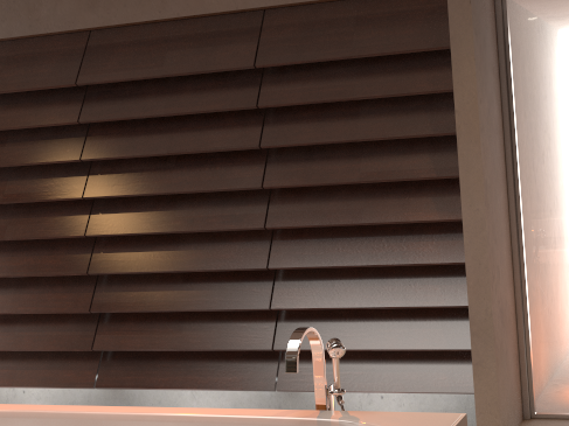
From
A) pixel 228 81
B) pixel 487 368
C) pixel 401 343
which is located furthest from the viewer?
pixel 228 81

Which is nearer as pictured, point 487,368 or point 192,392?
point 487,368

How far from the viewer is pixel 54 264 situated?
537cm

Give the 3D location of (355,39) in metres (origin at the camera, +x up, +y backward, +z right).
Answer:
(0.79, -4.67, 0.32)

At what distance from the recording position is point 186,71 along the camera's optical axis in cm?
498

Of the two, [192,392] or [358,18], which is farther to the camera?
[192,392]

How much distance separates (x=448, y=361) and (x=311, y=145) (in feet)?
3.84

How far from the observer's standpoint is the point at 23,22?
17.8ft

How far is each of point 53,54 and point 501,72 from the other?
90.6 inches

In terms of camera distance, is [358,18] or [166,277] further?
[166,277]

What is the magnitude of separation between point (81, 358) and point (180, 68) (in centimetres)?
158

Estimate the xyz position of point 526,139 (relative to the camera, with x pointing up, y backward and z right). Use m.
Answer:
(0.34, -4.71, 1.12)

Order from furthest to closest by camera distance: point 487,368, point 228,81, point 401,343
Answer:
point 228,81, point 401,343, point 487,368

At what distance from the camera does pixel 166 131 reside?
5.11 m

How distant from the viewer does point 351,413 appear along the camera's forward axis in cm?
310

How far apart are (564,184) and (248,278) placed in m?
1.55

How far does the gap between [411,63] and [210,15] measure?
1.09m

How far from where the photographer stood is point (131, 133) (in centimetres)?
519

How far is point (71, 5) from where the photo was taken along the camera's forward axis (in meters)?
5.30

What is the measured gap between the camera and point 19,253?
5.50 m

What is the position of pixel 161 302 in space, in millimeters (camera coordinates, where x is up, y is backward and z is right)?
(-433, -5136, -593)

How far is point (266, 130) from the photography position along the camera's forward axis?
4.88 meters

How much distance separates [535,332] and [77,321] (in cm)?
229
